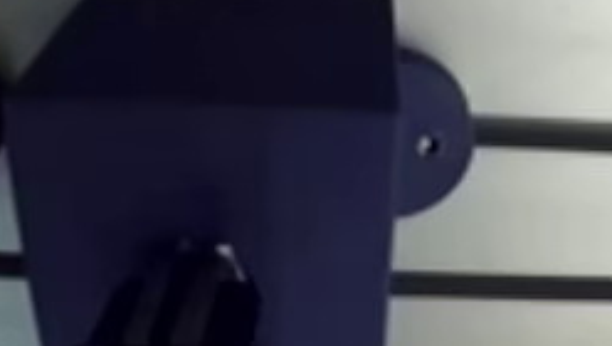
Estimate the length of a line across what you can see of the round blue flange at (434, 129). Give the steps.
Actual span ~ 3.6 cm
Edges: (433, 204), (436, 63)
Span in the image = sqrt((436 - 433)**2 + (204 - 63)**2) = 141 px
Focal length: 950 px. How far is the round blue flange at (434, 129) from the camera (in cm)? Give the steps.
Distance = focal length * actual span / span in the image = 950 * 3.6 / 141 = 24.3 cm
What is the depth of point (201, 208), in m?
0.177
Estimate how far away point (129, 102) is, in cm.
16.8
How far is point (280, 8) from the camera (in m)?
0.212
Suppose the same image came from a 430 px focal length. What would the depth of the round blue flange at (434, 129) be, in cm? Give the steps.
Distance = focal length * actual span / span in the image = 430 * 3.6 / 141 = 11.0 cm
